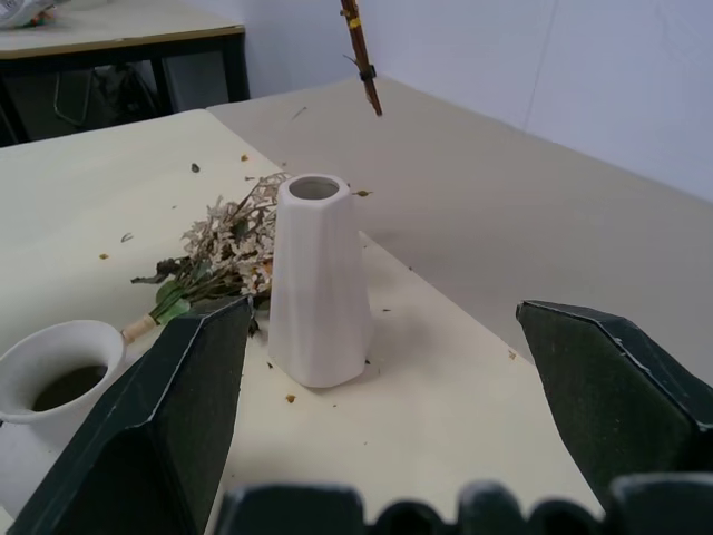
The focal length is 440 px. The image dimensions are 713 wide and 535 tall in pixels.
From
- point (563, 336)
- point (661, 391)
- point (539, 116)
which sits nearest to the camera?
point (661, 391)

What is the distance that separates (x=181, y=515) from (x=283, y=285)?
21.6cm

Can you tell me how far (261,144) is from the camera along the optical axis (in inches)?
26.29

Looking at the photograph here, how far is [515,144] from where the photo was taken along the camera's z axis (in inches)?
27.09

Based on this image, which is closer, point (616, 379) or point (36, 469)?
point (616, 379)

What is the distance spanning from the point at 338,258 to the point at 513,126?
57.6cm

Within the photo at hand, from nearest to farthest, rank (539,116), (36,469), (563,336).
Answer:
(563,336), (36,469), (539,116)

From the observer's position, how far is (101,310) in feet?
1.238

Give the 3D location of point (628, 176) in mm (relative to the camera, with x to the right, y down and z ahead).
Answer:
(385, -126, 612)

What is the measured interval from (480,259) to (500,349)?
0.389ft

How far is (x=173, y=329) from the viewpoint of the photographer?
0.242ft

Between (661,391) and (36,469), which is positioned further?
(36,469)

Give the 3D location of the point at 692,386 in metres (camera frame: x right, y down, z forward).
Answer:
(0.047, 0.017, 0.061)

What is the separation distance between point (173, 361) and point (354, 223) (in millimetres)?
205

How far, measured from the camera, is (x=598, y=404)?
7.4 cm

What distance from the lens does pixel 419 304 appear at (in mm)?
390

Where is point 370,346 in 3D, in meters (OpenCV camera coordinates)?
(0.014, 0.062, 0.348)

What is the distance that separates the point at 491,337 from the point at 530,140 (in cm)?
45.3

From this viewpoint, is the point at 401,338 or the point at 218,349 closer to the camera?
the point at 218,349

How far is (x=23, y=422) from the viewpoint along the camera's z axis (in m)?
0.150

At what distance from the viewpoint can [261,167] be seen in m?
0.603

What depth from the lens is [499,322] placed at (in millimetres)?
381
